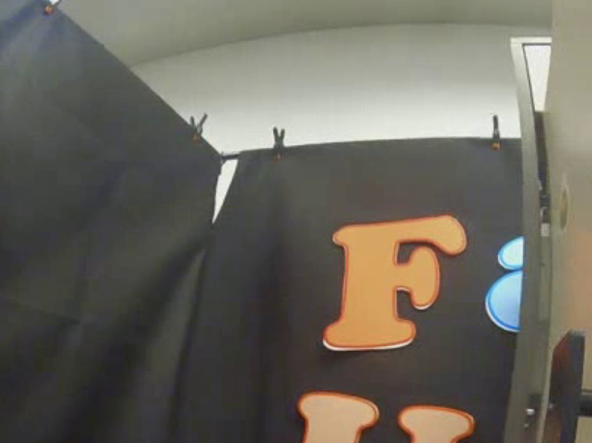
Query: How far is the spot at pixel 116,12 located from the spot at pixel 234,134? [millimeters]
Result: roughly 1400 mm
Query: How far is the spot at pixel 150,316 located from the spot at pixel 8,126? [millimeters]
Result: roughly 495 mm
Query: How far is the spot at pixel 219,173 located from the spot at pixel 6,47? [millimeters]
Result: roughly 698 mm
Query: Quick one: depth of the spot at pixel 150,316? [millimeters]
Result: roughly 878 mm
